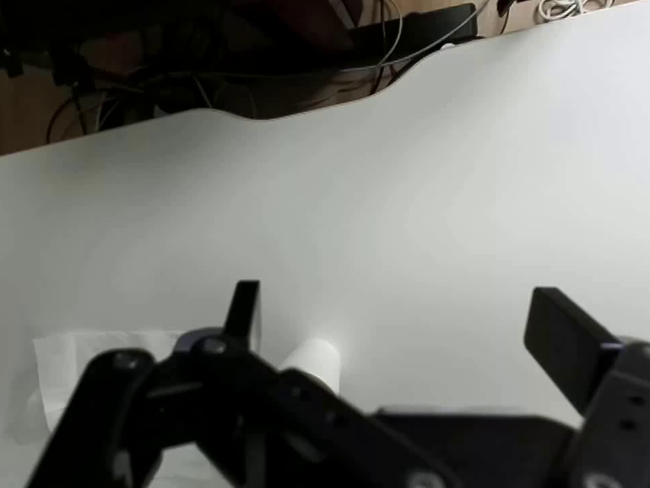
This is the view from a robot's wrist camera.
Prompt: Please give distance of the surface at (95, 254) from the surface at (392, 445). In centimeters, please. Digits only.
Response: 61.1

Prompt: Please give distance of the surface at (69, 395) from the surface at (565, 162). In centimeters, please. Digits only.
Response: 65.8

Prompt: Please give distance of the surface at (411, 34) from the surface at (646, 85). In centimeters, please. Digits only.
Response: 70.5

